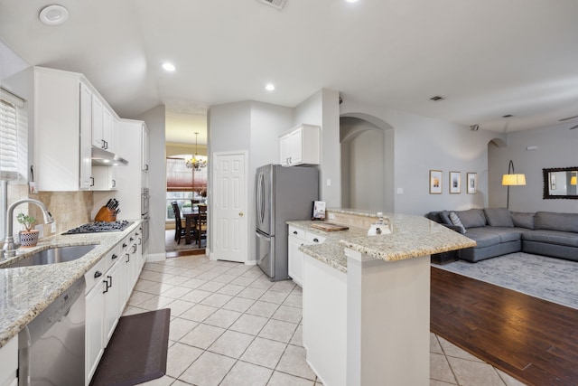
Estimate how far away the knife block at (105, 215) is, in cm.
327.7
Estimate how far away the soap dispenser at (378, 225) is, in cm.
173.6
